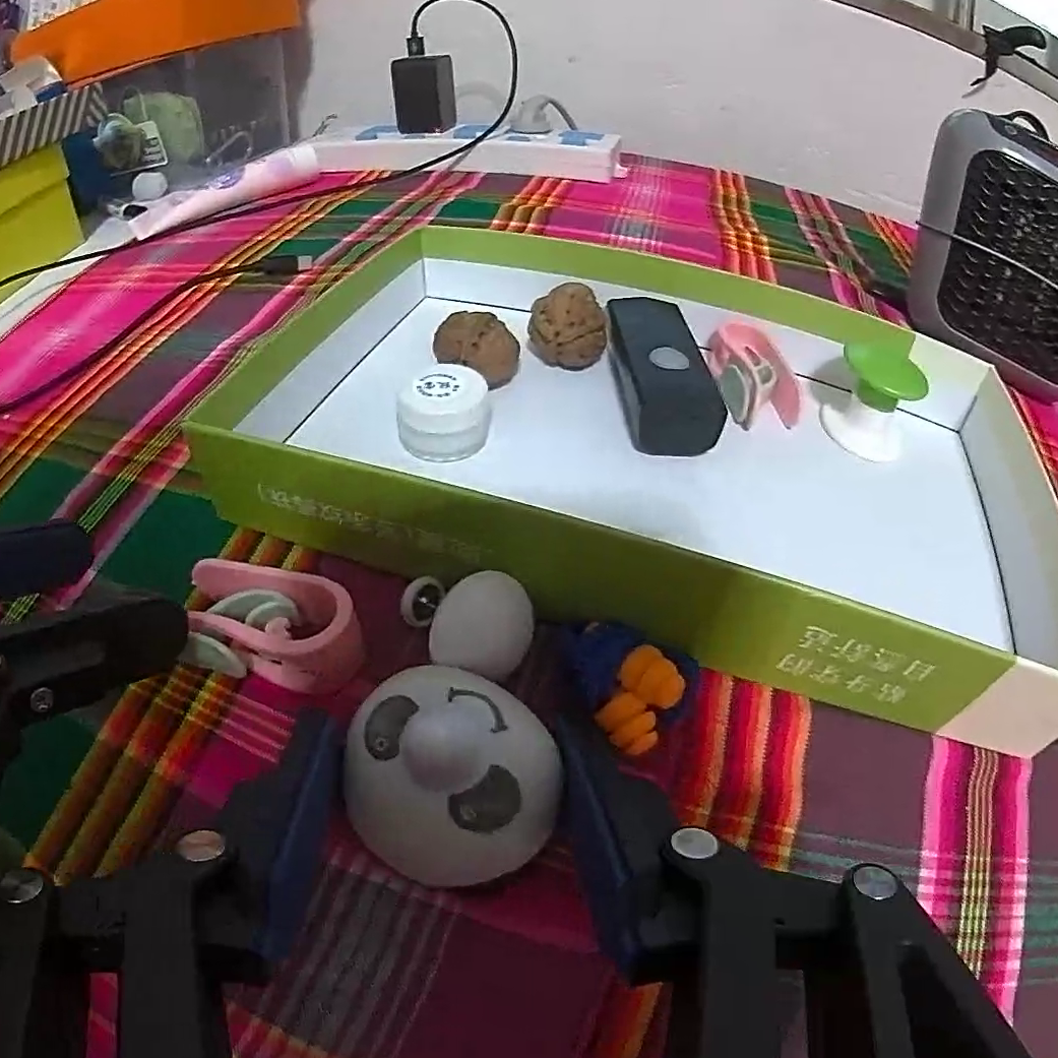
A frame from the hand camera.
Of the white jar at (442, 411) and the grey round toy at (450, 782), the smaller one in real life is the white jar.
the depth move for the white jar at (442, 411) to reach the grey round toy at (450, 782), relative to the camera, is closer
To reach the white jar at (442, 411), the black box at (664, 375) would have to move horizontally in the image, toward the left.
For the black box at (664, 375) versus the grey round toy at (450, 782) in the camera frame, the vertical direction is up.
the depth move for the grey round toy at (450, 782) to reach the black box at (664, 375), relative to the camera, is farther
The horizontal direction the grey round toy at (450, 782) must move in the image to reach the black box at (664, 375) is right.
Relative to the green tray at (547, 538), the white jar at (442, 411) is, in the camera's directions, 2.0 cm left, 3.7 cm up and 4.5 cm forward.
